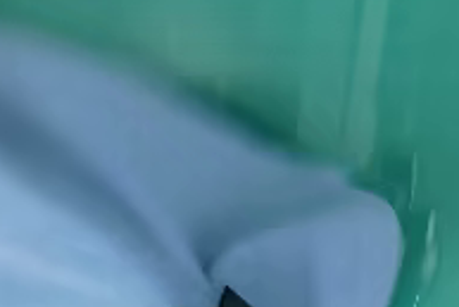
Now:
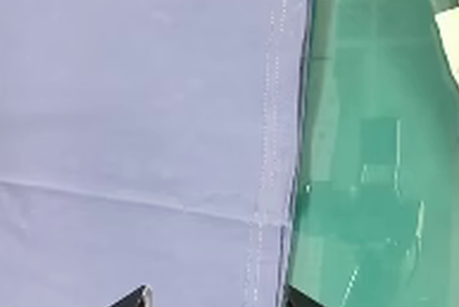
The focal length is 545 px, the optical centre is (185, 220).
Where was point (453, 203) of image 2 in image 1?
out of view
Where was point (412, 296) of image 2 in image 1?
out of view
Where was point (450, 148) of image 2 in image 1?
out of view
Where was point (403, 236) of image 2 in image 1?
out of view
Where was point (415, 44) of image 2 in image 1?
out of view
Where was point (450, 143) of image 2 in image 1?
out of view
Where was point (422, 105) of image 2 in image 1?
out of view
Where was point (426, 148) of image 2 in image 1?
out of view
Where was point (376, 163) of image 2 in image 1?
out of view
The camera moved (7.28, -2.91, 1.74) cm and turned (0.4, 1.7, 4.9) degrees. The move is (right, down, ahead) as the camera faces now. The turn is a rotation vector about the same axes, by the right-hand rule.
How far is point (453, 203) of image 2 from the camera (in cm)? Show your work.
Same point in image 1: out of view, so can't triangulate
Depth ≈ 31.8 cm
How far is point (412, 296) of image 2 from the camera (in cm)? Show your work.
Same point in image 1: out of view, so can't triangulate
Depth ≈ 33.0 cm
